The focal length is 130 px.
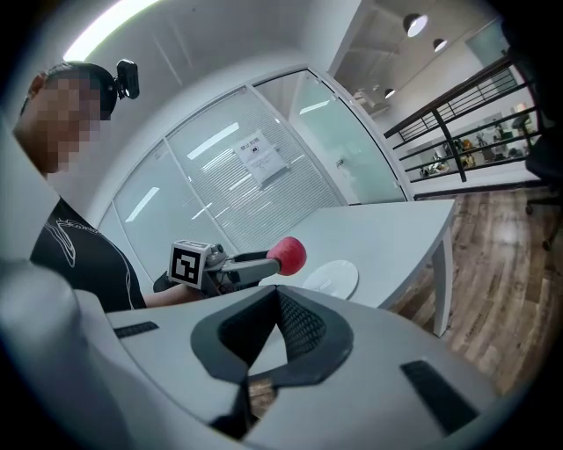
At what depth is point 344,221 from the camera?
0.573 meters

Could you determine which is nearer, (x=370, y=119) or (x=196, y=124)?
(x=196, y=124)

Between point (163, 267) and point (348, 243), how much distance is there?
1704 millimetres

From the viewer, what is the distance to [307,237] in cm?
71.4

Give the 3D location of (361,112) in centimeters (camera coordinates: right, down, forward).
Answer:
(100.4, -136.0, 121.5)

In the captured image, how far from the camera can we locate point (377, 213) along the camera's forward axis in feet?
1.384

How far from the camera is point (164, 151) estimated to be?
106.5cm

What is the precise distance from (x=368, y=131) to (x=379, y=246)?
1783 mm

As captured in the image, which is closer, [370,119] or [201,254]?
[201,254]

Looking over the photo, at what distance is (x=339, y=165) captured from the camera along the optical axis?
1.848m

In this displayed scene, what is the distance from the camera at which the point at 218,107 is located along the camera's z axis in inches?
43.54

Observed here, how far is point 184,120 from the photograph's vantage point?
1.049 metres

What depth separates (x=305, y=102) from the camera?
141.9 centimetres

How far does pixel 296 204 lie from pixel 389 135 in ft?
5.220

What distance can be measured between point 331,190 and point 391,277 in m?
1.169

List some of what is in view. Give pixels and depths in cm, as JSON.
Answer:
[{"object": "apple", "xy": [287, 255], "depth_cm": 22.4}]

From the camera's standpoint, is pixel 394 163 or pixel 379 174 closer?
pixel 394 163

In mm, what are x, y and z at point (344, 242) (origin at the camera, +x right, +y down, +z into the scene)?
(214, 67, 421)
